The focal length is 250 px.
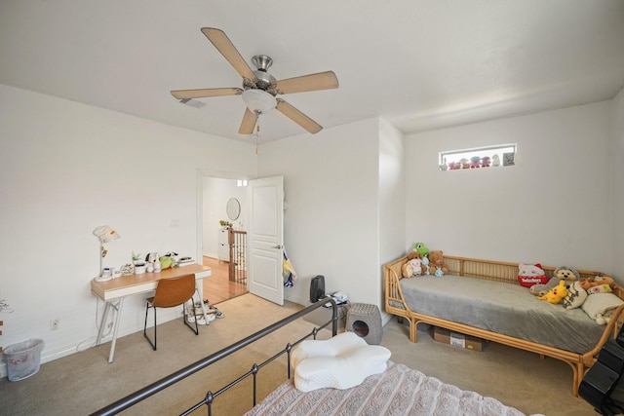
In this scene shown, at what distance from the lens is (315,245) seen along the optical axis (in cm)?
368

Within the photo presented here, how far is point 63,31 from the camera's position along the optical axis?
1600mm

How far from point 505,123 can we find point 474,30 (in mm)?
2083

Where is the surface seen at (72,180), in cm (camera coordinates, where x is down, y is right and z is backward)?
(-29, -254, -262)

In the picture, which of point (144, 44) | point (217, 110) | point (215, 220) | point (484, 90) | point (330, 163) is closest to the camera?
point (144, 44)

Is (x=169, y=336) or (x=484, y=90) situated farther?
(x=169, y=336)

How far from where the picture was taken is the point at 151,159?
320 centimetres

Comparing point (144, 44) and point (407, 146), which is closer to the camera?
point (144, 44)

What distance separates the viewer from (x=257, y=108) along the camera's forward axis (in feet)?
5.50

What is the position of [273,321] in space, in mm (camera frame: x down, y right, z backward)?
(1520, -517, -3316)

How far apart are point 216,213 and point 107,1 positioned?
594 centimetres

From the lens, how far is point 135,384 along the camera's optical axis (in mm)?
2143

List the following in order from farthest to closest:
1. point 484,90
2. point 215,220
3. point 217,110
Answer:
point 215,220 > point 217,110 > point 484,90

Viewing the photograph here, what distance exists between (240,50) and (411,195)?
3.07 m

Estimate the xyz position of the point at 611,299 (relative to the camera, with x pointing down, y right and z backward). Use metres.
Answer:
(0.75, 2.47, -2.03)

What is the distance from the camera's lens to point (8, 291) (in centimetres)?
228

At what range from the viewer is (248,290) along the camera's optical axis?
439cm

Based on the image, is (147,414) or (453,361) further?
(453,361)

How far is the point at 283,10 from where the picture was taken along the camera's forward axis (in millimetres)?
1423

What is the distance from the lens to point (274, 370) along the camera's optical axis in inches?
90.8

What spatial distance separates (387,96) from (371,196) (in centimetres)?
115

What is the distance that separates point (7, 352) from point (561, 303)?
5.12m

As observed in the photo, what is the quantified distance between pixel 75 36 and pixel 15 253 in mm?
2090
